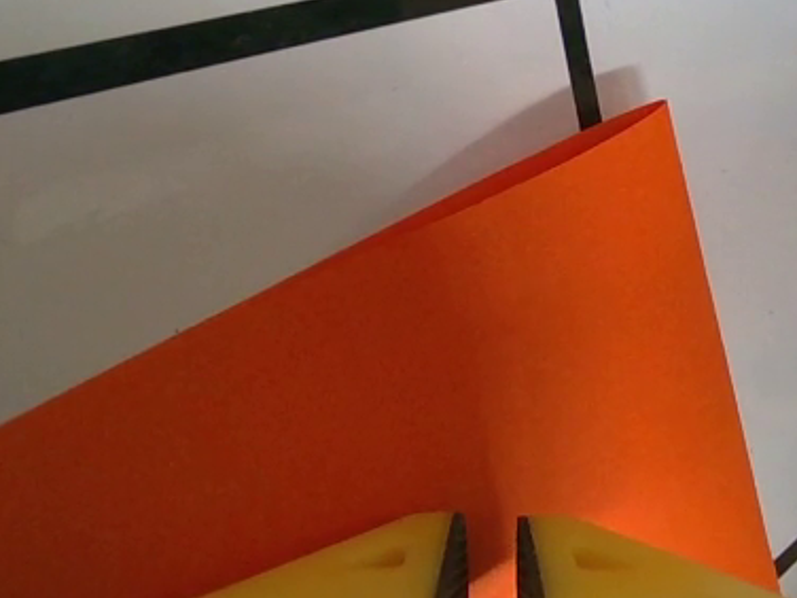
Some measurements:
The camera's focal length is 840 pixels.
distance from fingertips to the orange sheet near (441, 348): 25 mm
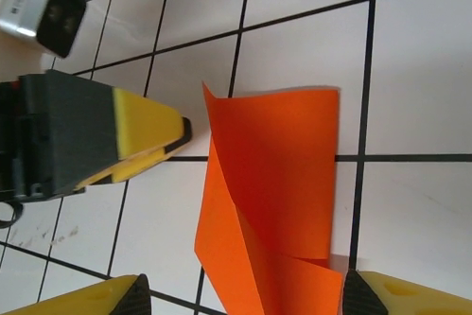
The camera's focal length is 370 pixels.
distance from fingertips to the paper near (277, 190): 135 mm
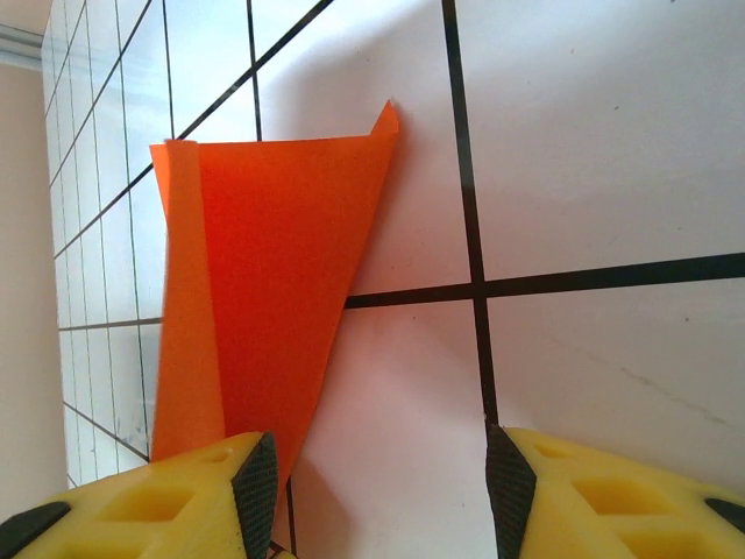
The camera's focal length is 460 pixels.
distance from fingertips to the paper near (268, 291): 77 mm
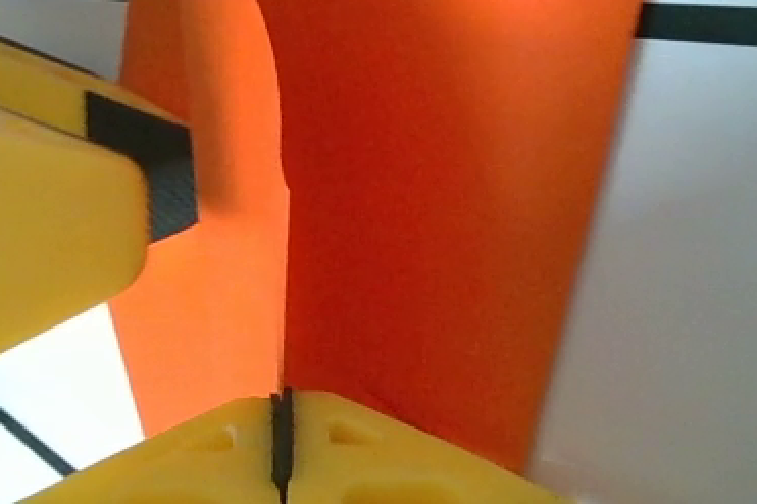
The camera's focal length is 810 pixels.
distance from fingertips to the orange paper near (431, 56): 53 mm
